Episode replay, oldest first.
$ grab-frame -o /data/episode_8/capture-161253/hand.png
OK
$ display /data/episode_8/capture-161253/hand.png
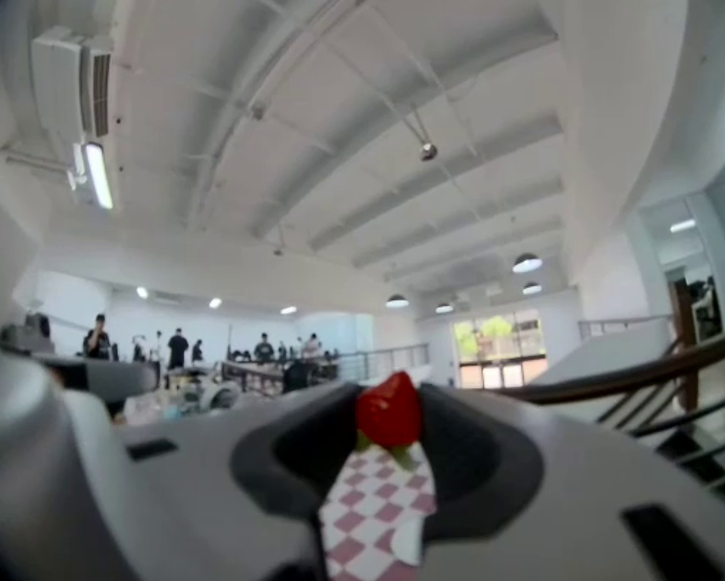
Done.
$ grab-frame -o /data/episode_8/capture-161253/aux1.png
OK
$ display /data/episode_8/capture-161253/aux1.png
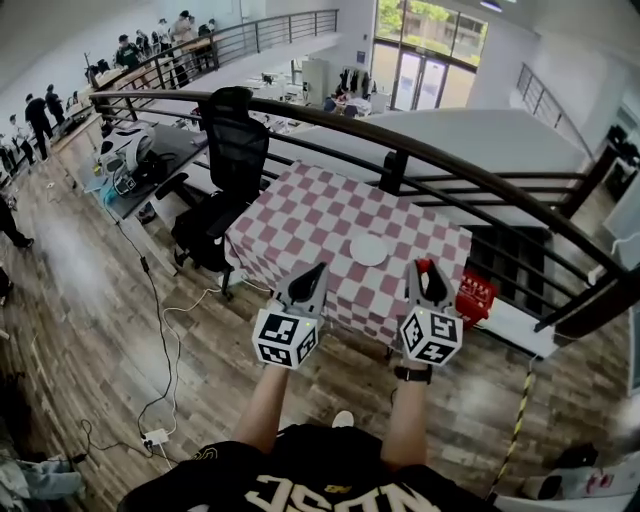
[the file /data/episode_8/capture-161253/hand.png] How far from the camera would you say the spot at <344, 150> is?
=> 8.8 feet
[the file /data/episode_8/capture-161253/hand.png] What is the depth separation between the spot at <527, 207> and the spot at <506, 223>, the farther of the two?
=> 2.2 feet
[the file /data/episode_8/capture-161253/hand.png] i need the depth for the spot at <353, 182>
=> 11.6 feet
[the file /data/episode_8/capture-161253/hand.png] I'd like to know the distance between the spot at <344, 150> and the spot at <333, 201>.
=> 4.8 feet
